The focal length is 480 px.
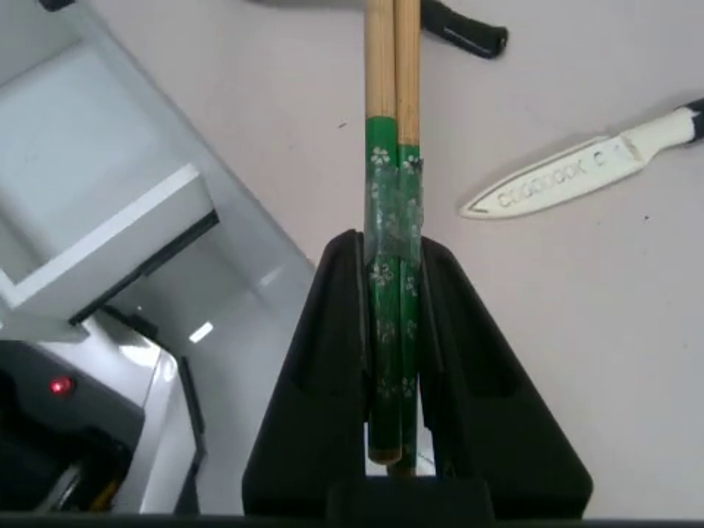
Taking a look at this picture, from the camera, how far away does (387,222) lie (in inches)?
4.48

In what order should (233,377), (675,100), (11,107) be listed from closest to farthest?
(675,100) → (11,107) → (233,377)

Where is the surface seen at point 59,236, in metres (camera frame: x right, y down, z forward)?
(-0.378, -0.035, 0.618)

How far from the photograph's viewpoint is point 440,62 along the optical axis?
30.7 centimetres

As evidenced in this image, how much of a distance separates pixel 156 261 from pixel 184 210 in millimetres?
102

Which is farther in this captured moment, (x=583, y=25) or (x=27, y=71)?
(x=27, y=71)

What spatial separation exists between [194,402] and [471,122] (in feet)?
2.182

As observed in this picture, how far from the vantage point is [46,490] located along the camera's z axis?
0.739 metres

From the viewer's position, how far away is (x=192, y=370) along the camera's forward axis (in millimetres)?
960

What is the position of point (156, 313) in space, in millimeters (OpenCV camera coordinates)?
(-393, 99, 965)

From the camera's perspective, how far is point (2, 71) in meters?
0.610

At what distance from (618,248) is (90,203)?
0.614m

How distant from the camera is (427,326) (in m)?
0.101

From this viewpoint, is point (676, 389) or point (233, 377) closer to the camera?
point (676, 389)

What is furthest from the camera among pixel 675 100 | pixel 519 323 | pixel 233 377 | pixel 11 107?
pixel 233 377

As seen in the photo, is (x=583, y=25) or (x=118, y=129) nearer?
(x=583, y=25)

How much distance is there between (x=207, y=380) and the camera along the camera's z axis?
960 millimetres

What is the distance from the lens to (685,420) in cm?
29.8

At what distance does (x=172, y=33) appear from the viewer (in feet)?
0.868

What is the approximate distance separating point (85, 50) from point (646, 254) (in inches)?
28.70

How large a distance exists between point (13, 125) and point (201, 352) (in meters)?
0.516

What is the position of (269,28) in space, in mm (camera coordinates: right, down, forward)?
(-49, -138, 280)
